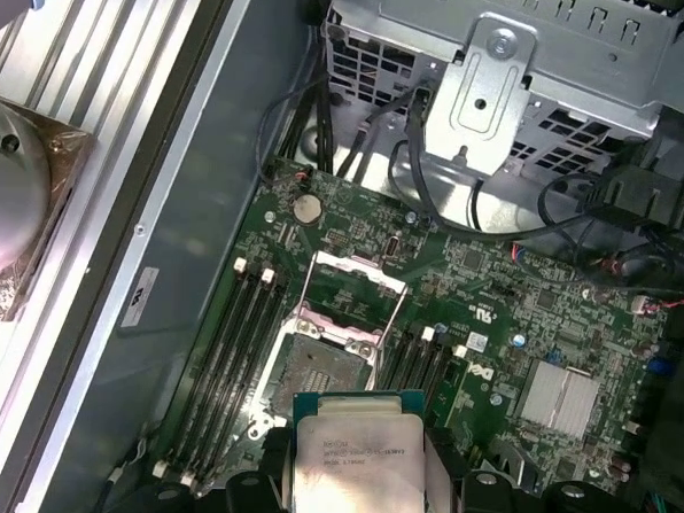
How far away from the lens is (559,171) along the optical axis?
33.5 cm

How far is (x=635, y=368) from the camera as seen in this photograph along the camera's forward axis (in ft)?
1.039

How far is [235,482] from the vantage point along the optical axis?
0.349ft

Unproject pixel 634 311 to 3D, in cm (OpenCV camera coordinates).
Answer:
(20.5, 3.9, 31.9)

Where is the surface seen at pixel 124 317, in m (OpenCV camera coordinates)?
(-0.099, 0.028, 0.205)

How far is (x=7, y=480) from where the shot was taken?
0.545 feet

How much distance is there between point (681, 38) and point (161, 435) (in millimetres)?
392

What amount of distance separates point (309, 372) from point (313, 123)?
0.610 feet

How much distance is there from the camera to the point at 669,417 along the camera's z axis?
11.01 inches

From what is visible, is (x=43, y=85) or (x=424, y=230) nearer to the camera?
(x=424, y=230)

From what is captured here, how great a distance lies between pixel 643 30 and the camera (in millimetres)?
255

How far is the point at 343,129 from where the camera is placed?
0.353 m

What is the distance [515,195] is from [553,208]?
0.098 ft

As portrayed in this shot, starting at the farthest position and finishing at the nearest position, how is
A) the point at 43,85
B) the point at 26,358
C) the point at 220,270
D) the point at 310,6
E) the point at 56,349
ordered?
the point at 43,85, the point at 26,358, the point at 220,270, the point at 310,6, the point at 56,349

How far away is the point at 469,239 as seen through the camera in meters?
0.319

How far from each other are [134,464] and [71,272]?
0.156 m

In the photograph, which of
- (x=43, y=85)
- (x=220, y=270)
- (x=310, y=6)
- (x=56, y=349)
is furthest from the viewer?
(x=43, y=85)

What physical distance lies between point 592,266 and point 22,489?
0.344 m

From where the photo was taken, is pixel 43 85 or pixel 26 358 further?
pixel 43 85

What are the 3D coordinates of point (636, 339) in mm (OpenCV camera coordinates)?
(207, 58, 319)

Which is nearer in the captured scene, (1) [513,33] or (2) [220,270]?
(1) [513,33]

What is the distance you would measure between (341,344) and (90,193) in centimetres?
23.0

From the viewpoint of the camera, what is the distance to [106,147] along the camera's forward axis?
35.8 cm
